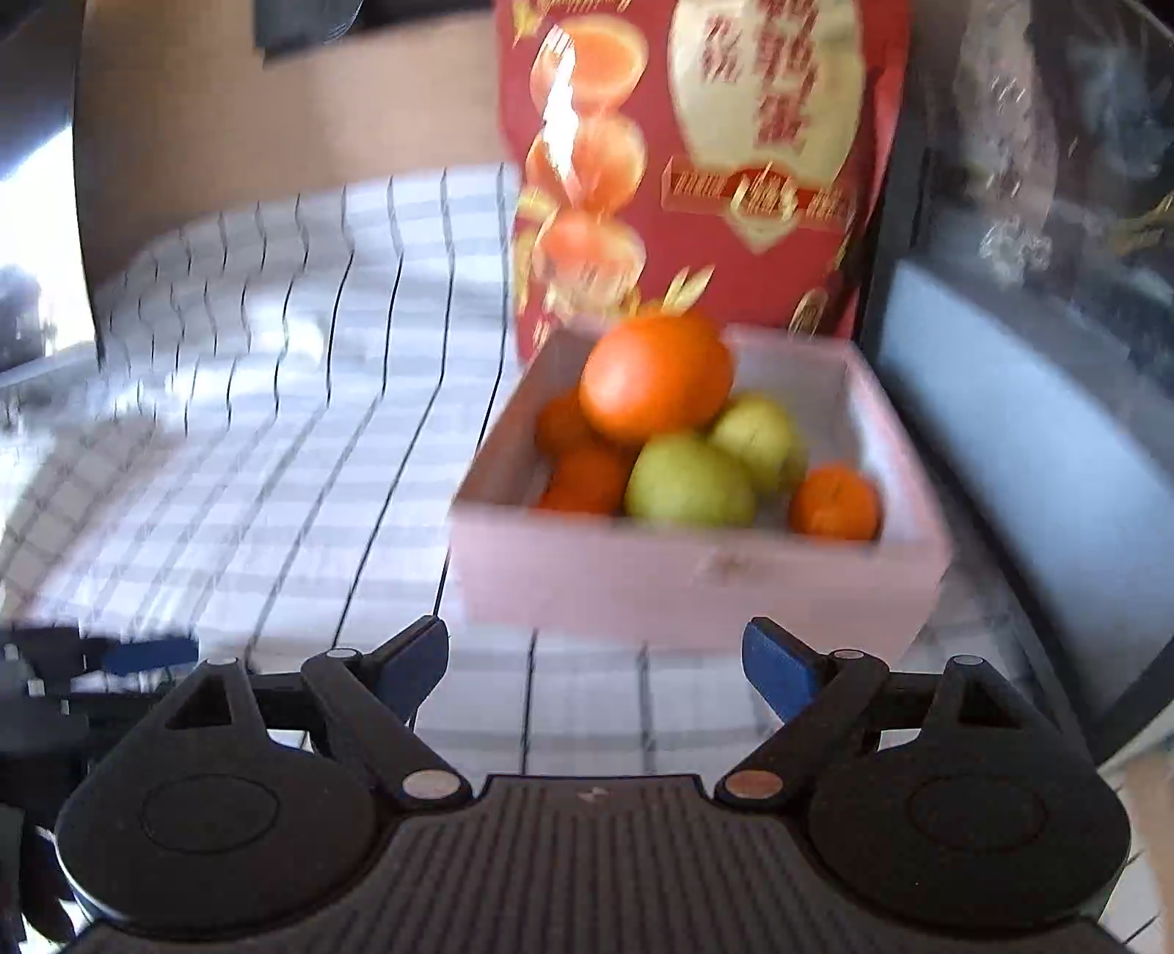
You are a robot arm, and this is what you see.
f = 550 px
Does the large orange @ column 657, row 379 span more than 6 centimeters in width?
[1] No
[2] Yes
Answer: [2] Yes
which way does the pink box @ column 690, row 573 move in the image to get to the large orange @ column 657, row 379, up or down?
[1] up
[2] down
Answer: [1] up
